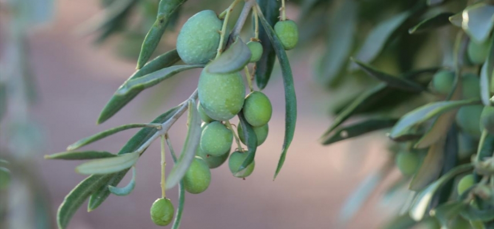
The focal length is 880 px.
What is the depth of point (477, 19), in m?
0.337
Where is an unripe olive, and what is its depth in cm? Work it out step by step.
Location: (199, 38)
Endpoints: (187, 63), (212, 11)
Apparent size = sqrt((212 - 187)^2 + (63 - 11)^2) = 58 px
True size: about 2.0 cm
Distance from the camera = focal length * true size / apparent size = 880 * 2.0 / 58 = 30.3 cm
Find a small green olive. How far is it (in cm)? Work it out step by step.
Location: (257, 109)
Endpoints: (255, 91), (259, 126)
Apparent size = sqrt((259 - 255)^2 + (126 - 91)^2) = 35 px
True size: about 1.2 cm
Distance from the camera = focal length * true size / apparent size = 880 * 1.2 / 35 = 30.2 cm
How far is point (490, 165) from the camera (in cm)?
34.8
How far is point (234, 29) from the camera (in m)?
0.315
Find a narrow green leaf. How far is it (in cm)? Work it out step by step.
Location: (289, 90)
Endpoints: (258, 6), (275, 177)
Apparent size = sqrt((275 - 258)^2 + (177 - 6)^2) = 172 px
True size: about 6.3 cm
Distance from the camera = focal length * true size / apparent size = 880 * 6.3 / 172 = 32.2 cm
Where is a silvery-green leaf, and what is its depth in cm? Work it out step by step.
Location: (108, 164)
Endpoints: (75, 171), (138, 158)
Apparent size = sqrt((138 - 75)^2 + (171 - 158)^2) = 64 px
True size: about 2.1 cm
Distance from the camera = focal length * true size / apparent size = 880 * 2.1 / 64 = 28.9 cm
